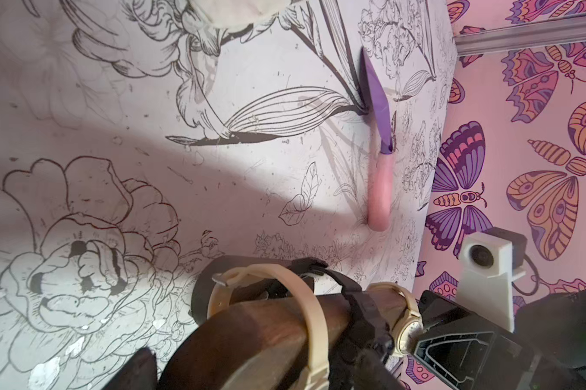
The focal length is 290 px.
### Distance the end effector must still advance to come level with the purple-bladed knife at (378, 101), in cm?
Roughly 26 centimetres

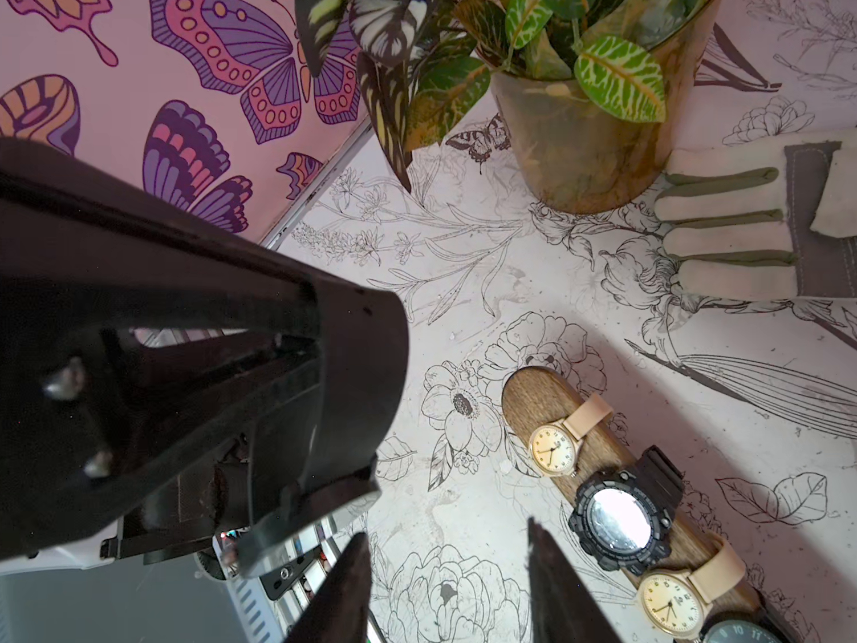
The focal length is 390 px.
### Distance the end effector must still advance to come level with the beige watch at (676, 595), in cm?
Roughly 7 centimetres

